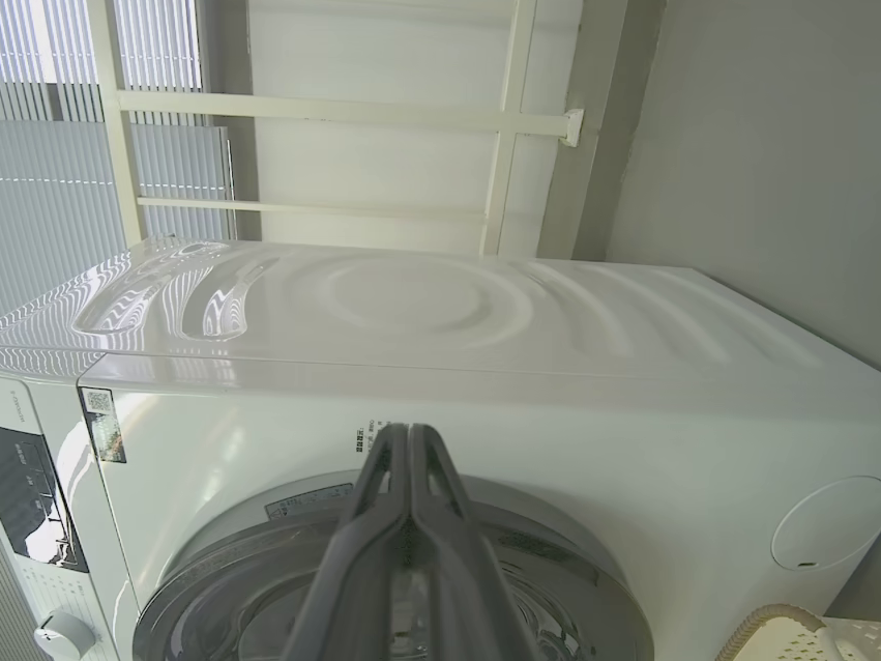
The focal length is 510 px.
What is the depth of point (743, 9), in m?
0.632
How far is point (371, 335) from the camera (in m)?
0.478
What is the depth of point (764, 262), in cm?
60.4
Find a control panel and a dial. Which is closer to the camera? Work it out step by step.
Control panel: at (22, 490), depth ≈ 41.3 cm
Dial: at (64, 635), depth ≈ 48.9 cm
Compare the depths: 41.3 < 48.9
Closer to the camera: control panel
